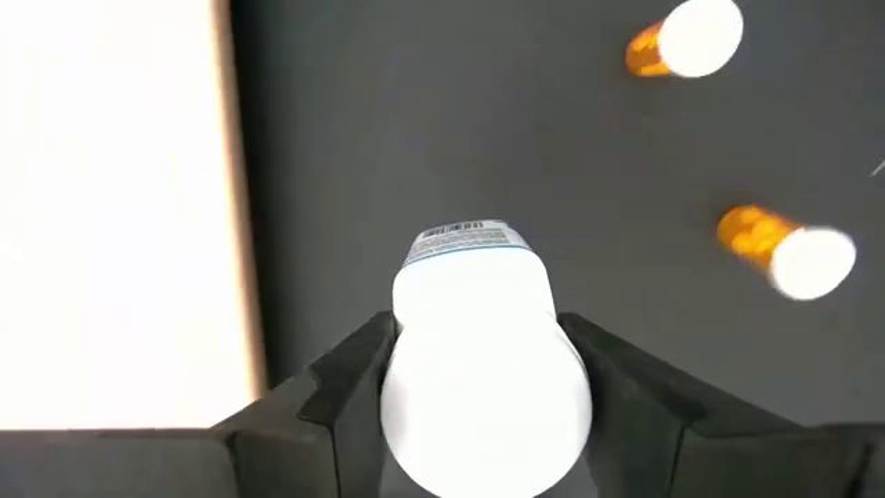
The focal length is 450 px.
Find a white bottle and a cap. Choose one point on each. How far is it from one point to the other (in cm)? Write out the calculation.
White bottle: at (487, 388), depth: about 8.2 cm
Cap: at (816, 255), depth: about 18.5 cm
Gap across the image: about 14.9 cm
Depth gap = 18.5 - 8.2 = 10.3 cm
Total distance = sqrt(gap across the image^2 + depth gap^2) = sqrt(14.9^2 + 10.3^2) = 18.1 cm
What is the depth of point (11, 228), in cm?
25.3
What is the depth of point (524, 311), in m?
0.086
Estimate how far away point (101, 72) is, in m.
0.217
